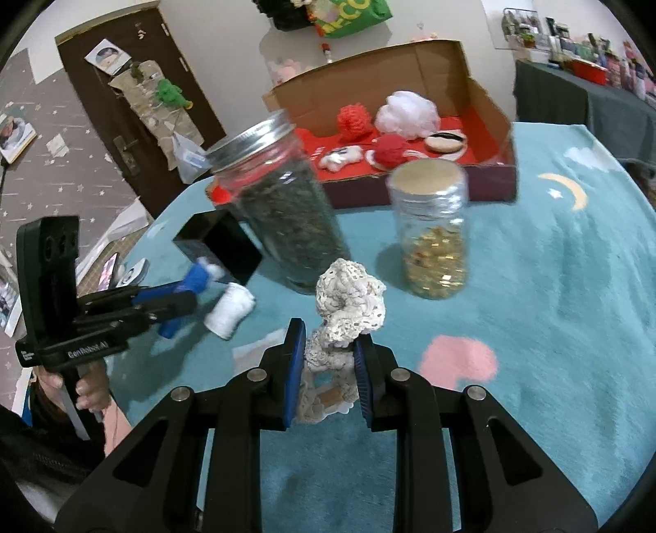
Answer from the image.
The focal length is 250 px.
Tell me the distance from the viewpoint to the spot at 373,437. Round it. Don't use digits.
Eleven centimetres.
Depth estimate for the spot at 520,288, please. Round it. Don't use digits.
Thirteen centimetres.
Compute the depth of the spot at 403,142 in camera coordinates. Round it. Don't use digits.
Twenty-six centimetres.
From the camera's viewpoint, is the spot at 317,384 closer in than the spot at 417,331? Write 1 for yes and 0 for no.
1
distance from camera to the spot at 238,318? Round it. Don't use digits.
Nineteen centimetres.
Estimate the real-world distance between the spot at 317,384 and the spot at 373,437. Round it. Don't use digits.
Five centimetres.
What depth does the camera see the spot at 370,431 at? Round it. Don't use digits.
Eleven centimetres.
